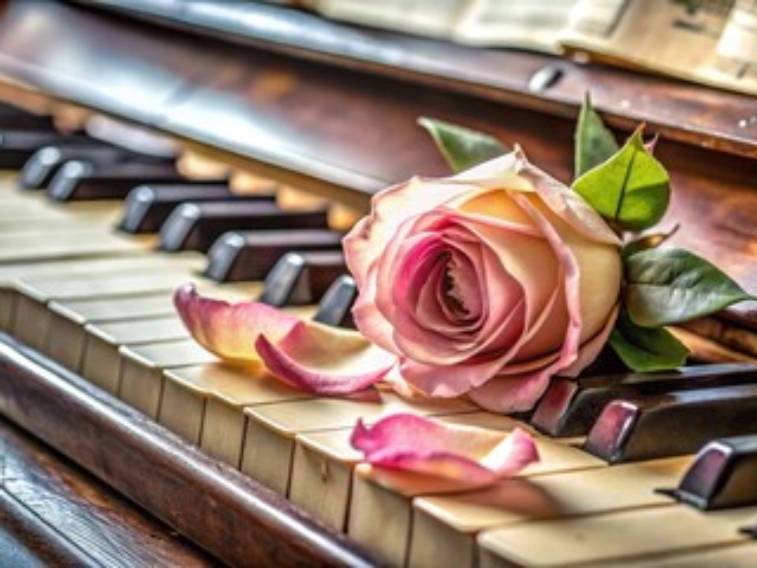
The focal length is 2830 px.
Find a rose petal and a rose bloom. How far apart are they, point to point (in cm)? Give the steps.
Rose petal: pixel (443, 448), depth ≈ 84.8 cm
Rose bloom: pixel (486, 282), depth ≈ 89.7 cm
Difference across the image ≈ 5.1 cm
Depth difference = 89.7 - 84.8 = 4.9 cm
Total distance = √(difference across the image² + depth difference²) = √(5.1² + 4.9²) = 7.1 cm
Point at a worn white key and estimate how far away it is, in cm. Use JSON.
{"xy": [3, 278], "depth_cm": 108.8}
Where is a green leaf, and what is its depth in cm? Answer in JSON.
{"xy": [675, 287], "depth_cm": 92.3}
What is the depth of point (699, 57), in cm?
108.3
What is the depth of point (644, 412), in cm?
87.3
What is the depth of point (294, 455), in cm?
88.1
